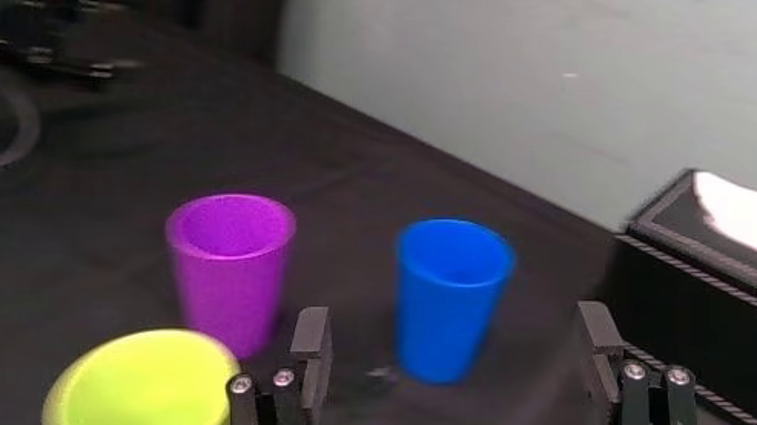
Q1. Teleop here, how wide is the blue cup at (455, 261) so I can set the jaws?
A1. The estimated width of the blue cup at (455, 261) is 0.054 metres.

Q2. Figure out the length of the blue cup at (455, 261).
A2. Measured end to end, the blue cup at (455, 261) is approximately 0.094 metres.

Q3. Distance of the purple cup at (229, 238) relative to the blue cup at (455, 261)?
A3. Measured in 3D, the distance from the blue cup at (455, 261) to the purple cup at (229, 238) is 0.140 metres.

